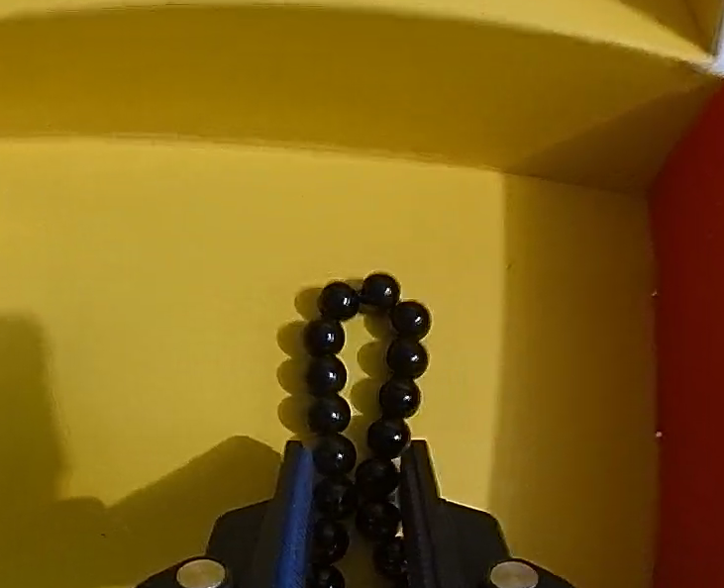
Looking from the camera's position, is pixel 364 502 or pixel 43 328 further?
pixel 43 328

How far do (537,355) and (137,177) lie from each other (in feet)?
0.404

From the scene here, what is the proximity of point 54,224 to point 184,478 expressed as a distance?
0.288ft

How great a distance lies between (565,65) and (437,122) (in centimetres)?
3.8

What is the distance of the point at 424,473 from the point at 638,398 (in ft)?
0.223

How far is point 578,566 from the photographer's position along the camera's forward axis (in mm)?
124

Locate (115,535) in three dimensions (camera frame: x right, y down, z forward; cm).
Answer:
(-5.8, 5.7, 12.9)

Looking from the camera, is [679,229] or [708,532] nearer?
[708,532]

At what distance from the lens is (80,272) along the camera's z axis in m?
0.159

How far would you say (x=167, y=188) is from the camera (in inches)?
6.67

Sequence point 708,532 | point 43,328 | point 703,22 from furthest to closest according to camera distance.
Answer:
1. point 43,328
2. point 703,22
3. point 708,532

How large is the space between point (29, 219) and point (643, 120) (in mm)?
177

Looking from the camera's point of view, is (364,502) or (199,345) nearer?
(364,502)

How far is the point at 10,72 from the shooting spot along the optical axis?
15.5 cm

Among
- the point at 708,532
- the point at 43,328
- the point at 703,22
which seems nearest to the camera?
the point at 708,532

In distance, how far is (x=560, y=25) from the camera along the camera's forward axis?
0.407 ft

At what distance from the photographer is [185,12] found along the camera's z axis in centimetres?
13.4

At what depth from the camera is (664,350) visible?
0.143 metres

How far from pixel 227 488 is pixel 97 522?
0.112 ft

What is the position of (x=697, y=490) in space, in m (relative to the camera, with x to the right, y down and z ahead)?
(0.072, 0.042, 0.113)

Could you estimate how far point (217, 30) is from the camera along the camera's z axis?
0.138 meters

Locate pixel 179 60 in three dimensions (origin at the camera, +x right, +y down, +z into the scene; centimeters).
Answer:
(-4.7, -6.1, 14.8)

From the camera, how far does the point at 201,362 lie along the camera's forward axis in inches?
5.78
